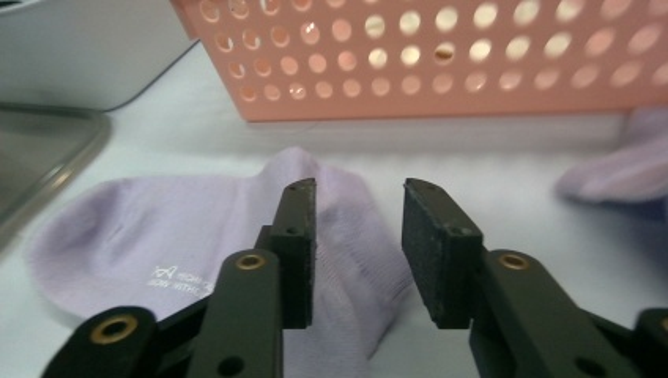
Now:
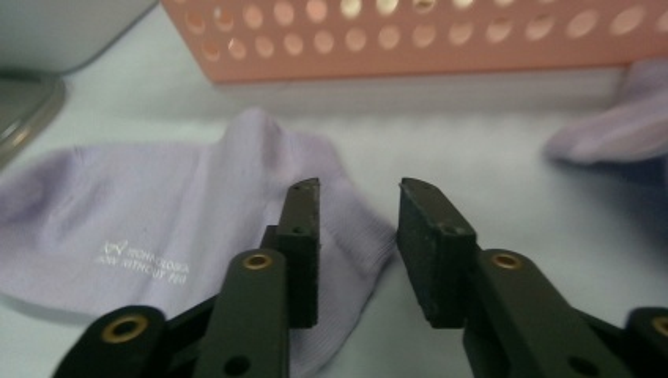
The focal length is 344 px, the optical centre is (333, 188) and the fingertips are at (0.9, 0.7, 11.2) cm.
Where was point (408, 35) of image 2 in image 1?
[429, 83]
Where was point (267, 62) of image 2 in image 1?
[298, 104]
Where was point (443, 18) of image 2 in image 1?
[460, 68]
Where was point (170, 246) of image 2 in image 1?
[215, 271]
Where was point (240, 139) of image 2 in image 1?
[280, 172]
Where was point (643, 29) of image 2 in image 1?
[641, 81]
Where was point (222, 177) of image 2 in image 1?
[261, 209]
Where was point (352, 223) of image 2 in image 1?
[377, 255]
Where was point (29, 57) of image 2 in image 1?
[77, 95]
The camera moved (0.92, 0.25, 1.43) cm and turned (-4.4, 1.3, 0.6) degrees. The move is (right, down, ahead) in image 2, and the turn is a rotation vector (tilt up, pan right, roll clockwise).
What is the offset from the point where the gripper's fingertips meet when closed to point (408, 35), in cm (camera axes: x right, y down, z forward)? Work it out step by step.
Match in image 1: (429, 83)
Lens distortion: small
Corrected for the turn = (429, 83) rotated by (4.4, -1.3, -0.6) degrees = (422, 53)
Shift in y = 53 - 35 = 18 px
Pixels from centre = 53 - 188 = -135 px
Depth = (focal length * move down - pixels from centre * move ahead) / shift = (344 * 0.25 - (-135) * 1.43) / 18 = (86 - (-193.05)) / 18 = 279.05 / 18 = 15.5 cm
Right of the camera = (x - centre x) * depth / focal length = (408 - 333) * 15.5 / 344 = 3.4 cm
Down from the camera = (y - centre y) * depth / focal length = (35 - 188) * 15.5 / 344 = -6.9 cm
From the fingertips = (right, down, depth) - fingertips = (3.4, -6.9, 15.5) - (0.9, 0.7, 11.2) = (2.5, -7.6, 4.3) cm
If I closed now, would that point be between the fingertips? no
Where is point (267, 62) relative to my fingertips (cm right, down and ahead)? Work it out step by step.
Match in image 1: (298, 104)
Lens distortion: small
Corrected for the turn = (298, 104) rotated by (4.4, -1.3, -0.6) degrees = (288, 76)
Shift in x = 288 - 267 = 21 px
Pixels from centre = 288 - 333 = -45 px
Depth = (focal length * move right - pixels from centre * move ahead) / shift = (344 * 0.92 - (-45) * 1.43) / 21 = (316.48 - (-64.35)) / 21 = 380.83 / 21 = 18.1 cm
Right of the camera = (x - centre x) * depth / focal length = (267 - 333) * 18.1 / 344 = -3.5 cm
Down from the camera = (y - centre y) * depth / focal length = (62 - 188) * 18.1 / 344 = -6.6 cm
From the fingertips = (right, down, depth) - fingertips = (-3.5, -6.6, 18.1) - (0.9, 0.7, 11.2) = (-4.4, -7.3, 6.9) cm
If I closed now, would that point be between the fingertips? no
